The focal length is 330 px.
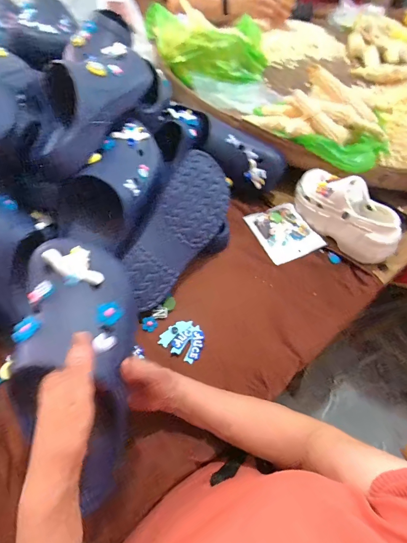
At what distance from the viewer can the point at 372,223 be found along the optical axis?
1.940ft

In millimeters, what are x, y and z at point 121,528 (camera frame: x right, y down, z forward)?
(-98, 308, 386)

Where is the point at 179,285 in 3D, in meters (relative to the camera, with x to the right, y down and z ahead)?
(-0.042, 0.025, 0.600)

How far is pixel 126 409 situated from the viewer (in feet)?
1.440

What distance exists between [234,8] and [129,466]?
1465 millimetres

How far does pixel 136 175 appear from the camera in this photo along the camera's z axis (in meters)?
0.557

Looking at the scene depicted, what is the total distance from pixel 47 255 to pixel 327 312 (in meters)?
0.445

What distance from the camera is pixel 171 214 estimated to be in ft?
1.884

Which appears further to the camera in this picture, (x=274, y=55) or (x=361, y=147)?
(x=274, y=55)

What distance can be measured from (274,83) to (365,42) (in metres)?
0.404

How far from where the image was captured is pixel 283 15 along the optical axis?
4.181 ft

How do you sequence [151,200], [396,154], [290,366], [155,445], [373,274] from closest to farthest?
[155,445], [290,366], [151,200], [373,274], [396,154]

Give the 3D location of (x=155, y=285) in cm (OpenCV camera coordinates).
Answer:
(-7.9, 2.3, 54.9)

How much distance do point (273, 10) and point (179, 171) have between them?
100.6cm

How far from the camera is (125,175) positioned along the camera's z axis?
0.545 m

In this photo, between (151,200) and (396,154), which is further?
(396,154)

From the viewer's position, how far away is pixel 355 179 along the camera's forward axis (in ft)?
2.077

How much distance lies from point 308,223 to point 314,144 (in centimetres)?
17.5

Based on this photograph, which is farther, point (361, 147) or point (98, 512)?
point (361, 147)

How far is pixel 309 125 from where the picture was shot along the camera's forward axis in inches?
28.45

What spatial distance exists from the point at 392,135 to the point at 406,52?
635mm

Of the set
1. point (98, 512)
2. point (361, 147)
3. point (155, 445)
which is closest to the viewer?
point (98, 512)

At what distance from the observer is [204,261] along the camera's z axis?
0.630 meters
